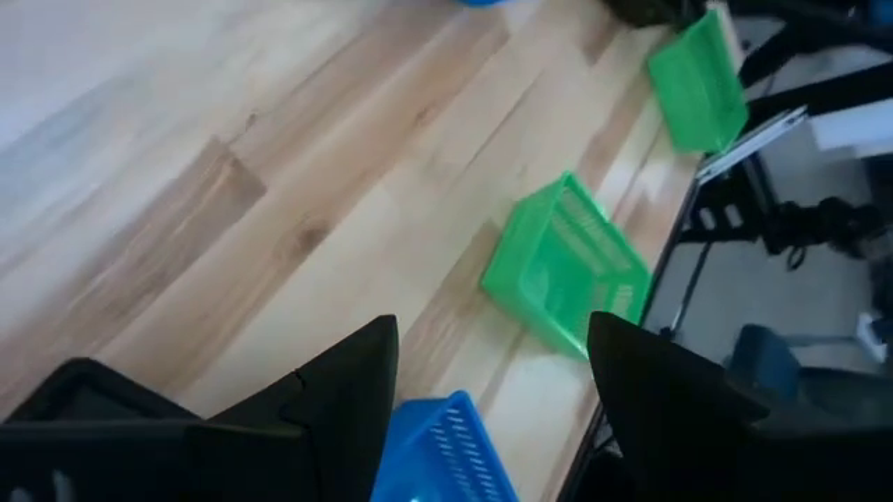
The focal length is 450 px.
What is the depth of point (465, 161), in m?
0.363
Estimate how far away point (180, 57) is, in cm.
23.8
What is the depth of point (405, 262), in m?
0.324
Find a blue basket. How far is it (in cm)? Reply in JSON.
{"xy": [441, 466], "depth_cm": 31.9}
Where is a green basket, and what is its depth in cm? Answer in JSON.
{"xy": [695, 81], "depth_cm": 54.4}
